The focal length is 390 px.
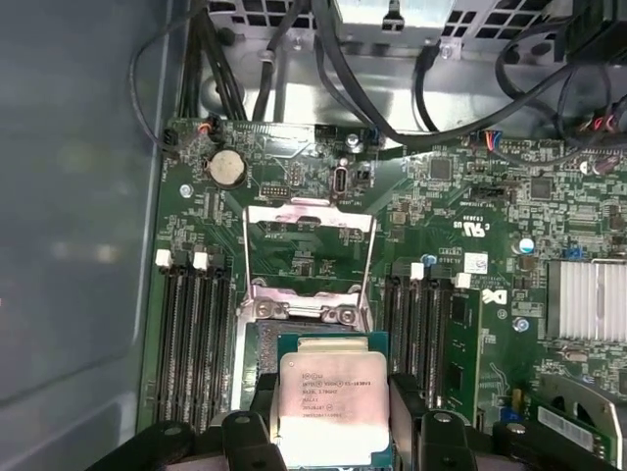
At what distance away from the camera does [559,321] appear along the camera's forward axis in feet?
0.688

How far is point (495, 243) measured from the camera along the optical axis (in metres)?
0.220

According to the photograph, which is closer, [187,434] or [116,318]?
[187,434]

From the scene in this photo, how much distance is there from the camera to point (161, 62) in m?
0.223

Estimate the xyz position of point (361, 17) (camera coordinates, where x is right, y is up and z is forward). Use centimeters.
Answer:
(1.9, 8.5, 14.7)

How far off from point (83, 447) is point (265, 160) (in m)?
0.170

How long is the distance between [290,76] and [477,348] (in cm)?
19.1

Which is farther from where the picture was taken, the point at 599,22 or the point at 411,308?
the point at 411,308

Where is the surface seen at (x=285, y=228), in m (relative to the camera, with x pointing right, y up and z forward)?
(-0.015, 0.007, 0.223)

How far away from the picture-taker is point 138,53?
192mm

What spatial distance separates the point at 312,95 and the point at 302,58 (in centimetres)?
2.5

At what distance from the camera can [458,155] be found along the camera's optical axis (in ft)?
0.738

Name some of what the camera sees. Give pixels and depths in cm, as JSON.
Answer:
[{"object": "cover", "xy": [309, 213], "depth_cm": 22.3}, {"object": "chip", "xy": [333, 392], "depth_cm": 15.5}]

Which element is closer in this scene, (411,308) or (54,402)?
(54,402)

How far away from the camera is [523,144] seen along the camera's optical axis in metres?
0.225

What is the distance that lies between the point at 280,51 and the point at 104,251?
0.530 feet

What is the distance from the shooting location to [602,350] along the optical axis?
0.701ft

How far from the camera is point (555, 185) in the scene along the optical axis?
0.222 m
